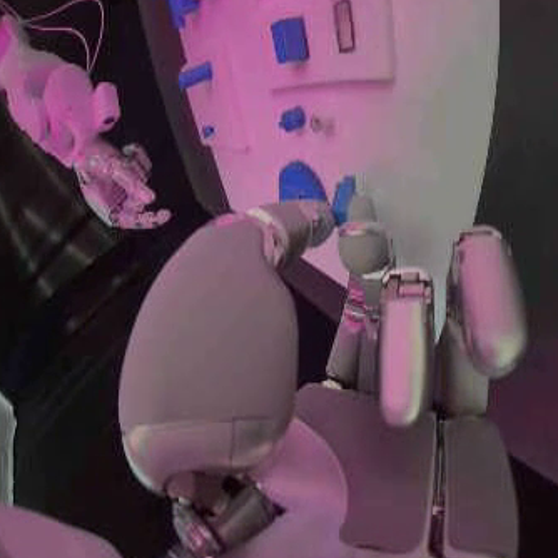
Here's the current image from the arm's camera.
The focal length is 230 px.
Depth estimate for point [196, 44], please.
226 millimetres

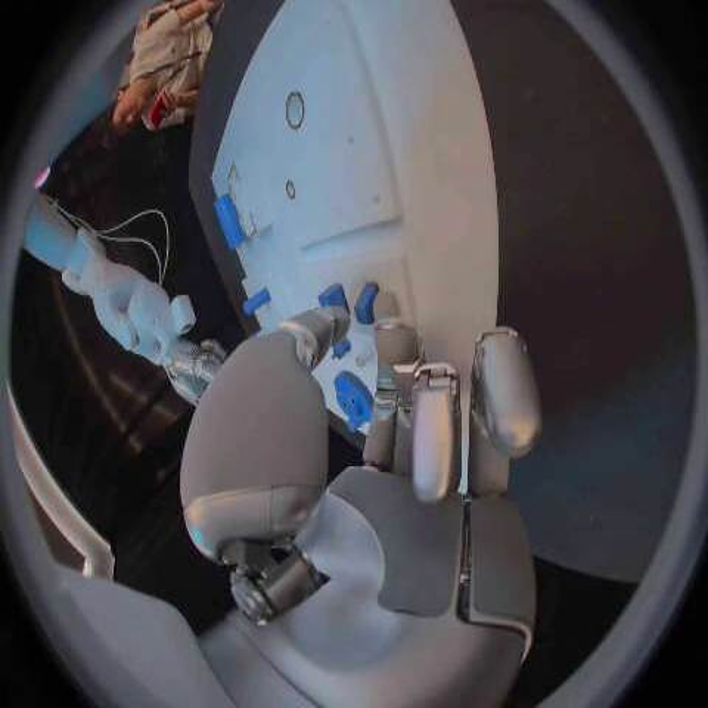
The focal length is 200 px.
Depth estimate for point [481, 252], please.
84 millimetres

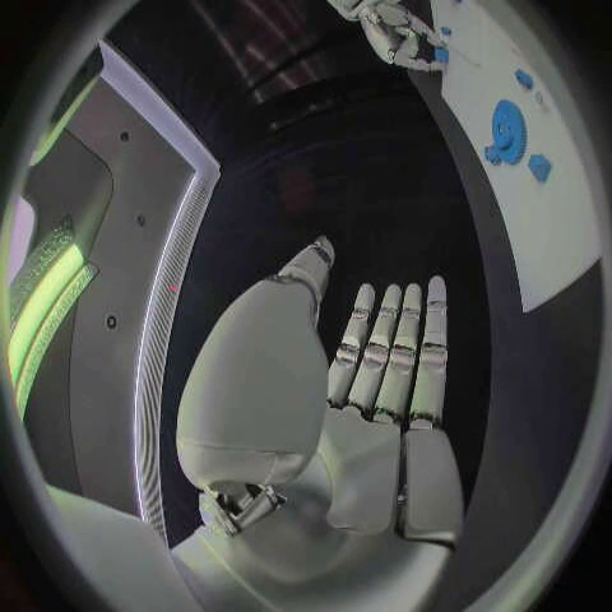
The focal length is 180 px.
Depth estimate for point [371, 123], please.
762 millimetres

